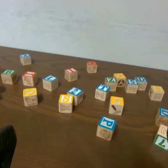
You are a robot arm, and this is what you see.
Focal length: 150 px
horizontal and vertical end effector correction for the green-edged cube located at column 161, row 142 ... right 133 millimeters, down 150 millimeters
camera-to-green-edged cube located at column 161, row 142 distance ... 287 millimeters
